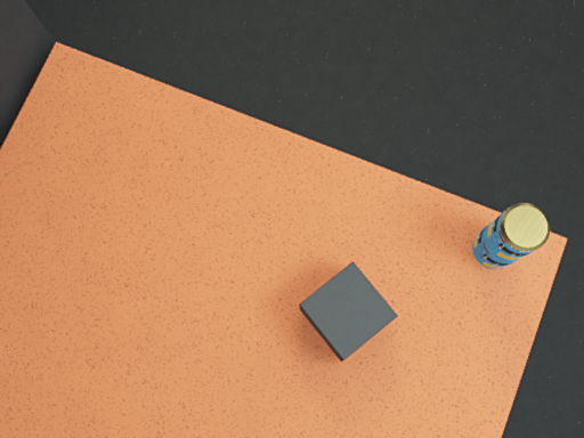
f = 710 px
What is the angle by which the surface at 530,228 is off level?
0°
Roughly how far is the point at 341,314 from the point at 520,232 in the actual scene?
213 mm
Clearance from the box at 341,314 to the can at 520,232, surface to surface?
129 mm
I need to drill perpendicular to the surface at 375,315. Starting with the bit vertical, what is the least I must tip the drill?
0°
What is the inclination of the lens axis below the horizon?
77°
